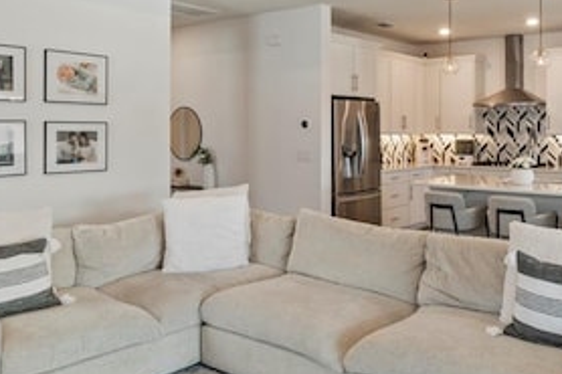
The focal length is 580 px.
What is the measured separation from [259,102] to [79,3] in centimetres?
232

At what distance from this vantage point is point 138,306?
11.8ft

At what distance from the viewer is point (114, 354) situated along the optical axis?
332cm

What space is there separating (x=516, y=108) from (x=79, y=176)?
5808 millimetres

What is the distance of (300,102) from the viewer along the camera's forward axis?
6300 mm

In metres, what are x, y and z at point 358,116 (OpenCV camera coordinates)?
(0.94, -0.84, 6.67)

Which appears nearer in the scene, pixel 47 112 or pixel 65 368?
pixel 65 368

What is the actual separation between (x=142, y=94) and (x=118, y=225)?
1.74 meters

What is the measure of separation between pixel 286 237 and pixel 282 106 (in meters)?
2.62

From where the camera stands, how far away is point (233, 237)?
419 centimetres

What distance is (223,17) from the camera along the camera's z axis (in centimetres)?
694

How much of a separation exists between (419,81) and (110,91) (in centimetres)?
471

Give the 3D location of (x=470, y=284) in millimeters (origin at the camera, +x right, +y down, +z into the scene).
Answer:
(1041, 525, 3094)

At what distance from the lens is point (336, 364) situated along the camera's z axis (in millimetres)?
2903

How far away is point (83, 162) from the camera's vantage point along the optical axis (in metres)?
5.16

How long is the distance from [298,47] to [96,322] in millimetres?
3939

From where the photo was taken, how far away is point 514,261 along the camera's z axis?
279 cm

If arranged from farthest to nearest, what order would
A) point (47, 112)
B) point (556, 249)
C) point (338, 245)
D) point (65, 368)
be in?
point (47, 112)
point (338, 245)
point (65, 368)
point (556, 249)

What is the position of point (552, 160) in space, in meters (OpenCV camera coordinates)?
(3.81, -0.37, 7.62)

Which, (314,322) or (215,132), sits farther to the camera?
(215,132)

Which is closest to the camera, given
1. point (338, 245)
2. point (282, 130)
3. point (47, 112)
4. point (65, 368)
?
point (65, 368)

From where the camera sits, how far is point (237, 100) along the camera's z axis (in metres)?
6.98

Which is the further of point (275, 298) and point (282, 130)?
point (282, 130)
